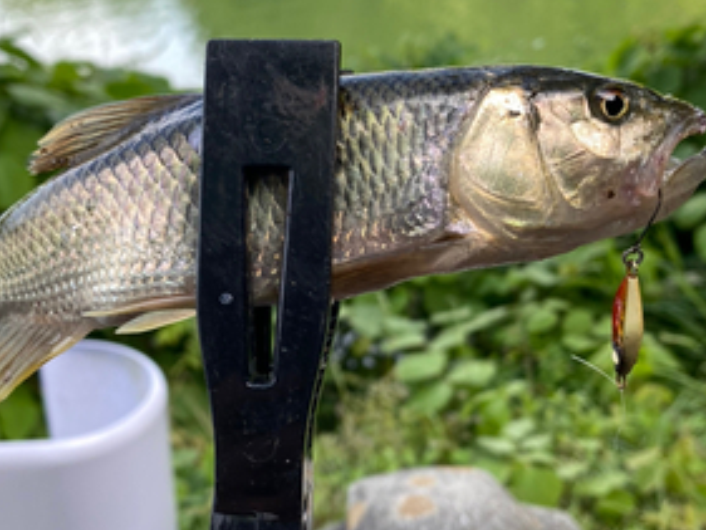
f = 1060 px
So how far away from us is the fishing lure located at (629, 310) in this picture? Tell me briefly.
In this image, the depth of the fishing lure located at (629, 310) is roughly 21 centimeters.
